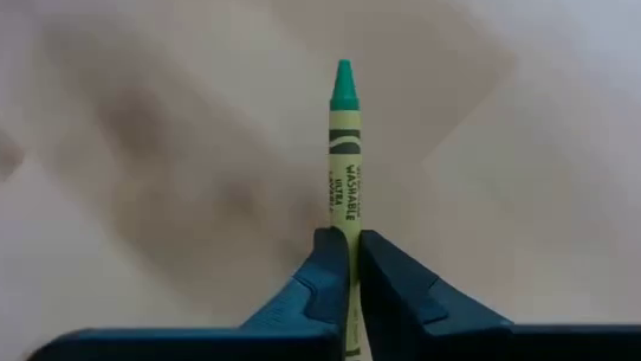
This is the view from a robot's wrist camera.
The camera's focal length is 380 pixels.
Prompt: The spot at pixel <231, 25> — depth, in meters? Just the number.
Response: 0.131

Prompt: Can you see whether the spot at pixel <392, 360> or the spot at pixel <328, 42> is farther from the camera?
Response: spot at pixel <328, 42>

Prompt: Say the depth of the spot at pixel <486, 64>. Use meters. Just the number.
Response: 0.128

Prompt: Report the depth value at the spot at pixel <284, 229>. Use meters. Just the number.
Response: 0.135

